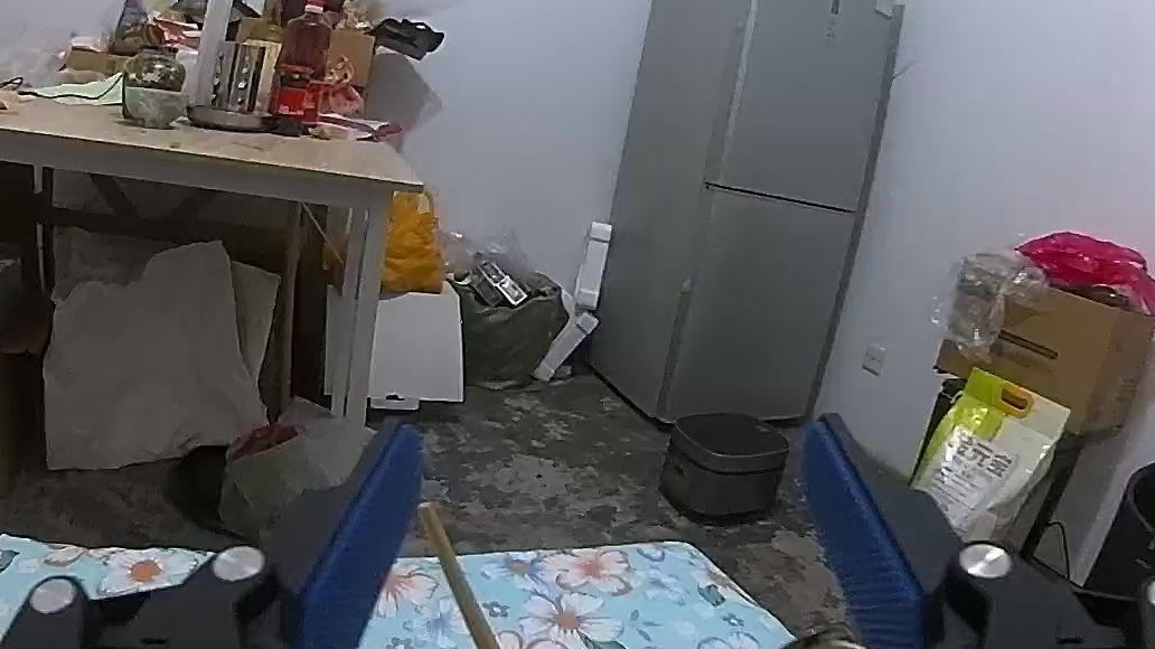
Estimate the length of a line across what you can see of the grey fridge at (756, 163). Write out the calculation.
Actual size ≈ 85.7 cm
Opposite edges: (623, 138), (871, 185)
Size in pixels = sqrt((871 - 623)^2 + (185 - 138)^2) = 252 px
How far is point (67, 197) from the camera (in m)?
1.501
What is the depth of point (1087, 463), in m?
1.424
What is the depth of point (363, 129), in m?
1.414
